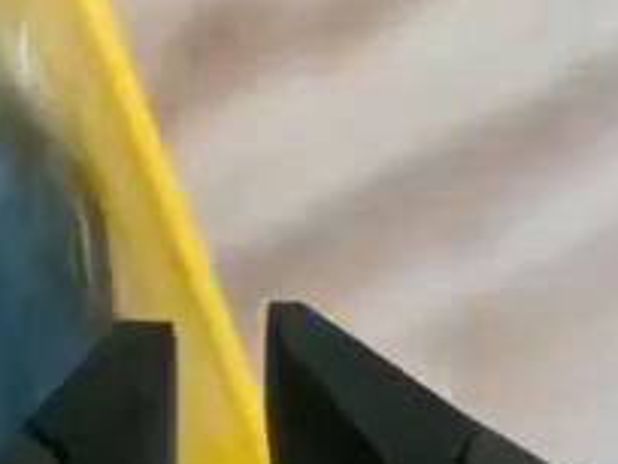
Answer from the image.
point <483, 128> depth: 0.272 m.
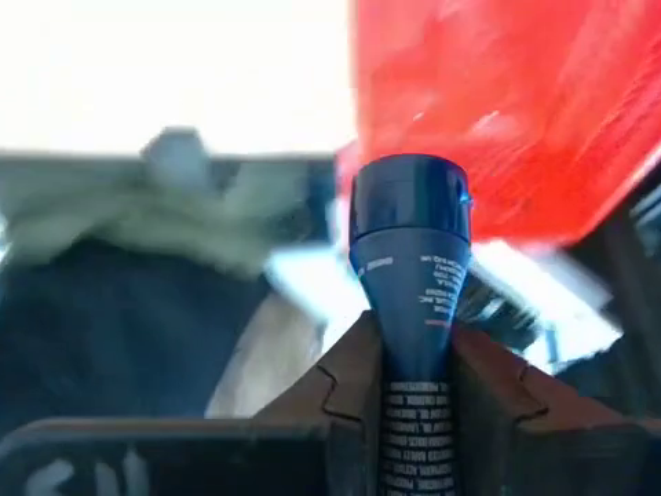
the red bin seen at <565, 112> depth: 0.184 m.
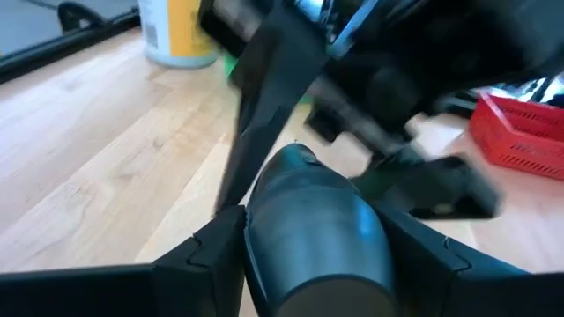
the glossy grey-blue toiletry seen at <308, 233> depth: 0.073 m.
